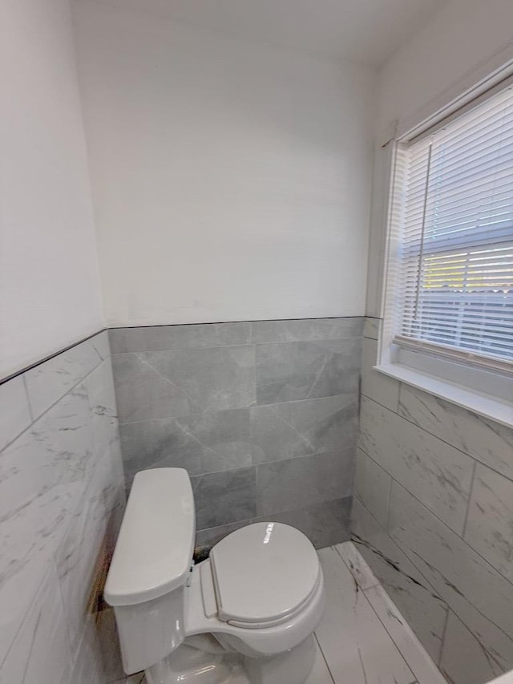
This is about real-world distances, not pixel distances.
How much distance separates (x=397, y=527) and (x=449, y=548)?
0.87 feet

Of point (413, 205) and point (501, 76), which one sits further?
point (413, 205)

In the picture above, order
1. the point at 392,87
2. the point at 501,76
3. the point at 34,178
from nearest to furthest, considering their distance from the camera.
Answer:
the point at 34,178
the point at 501,76
the point at 392,87

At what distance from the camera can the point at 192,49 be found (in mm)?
1008

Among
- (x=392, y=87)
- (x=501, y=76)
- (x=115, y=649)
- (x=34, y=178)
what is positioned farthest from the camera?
(x=392, y=87)

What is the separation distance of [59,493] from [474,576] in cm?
129

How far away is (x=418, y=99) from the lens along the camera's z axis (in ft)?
3.40

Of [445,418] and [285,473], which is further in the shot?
[285,473]

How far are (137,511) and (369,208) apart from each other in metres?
1.59

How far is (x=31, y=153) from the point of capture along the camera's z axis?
0.60m

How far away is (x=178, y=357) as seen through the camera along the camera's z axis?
1162 mm

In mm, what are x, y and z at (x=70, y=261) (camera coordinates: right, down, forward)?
(-537, -231, 775)

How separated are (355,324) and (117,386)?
1152mm

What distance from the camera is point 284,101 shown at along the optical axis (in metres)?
1.13

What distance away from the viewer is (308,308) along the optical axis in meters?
1.30

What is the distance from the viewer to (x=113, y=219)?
103 cm

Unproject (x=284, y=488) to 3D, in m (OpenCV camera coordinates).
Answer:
(0.15, 0.77, 1.42)

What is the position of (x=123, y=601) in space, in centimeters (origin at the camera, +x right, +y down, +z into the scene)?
(-32, 62, 65)

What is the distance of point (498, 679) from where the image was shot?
42cm

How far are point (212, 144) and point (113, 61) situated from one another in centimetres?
40

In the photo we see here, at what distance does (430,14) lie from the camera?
946 millimetres

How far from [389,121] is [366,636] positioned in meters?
2.25

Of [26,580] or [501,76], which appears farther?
[501,76]
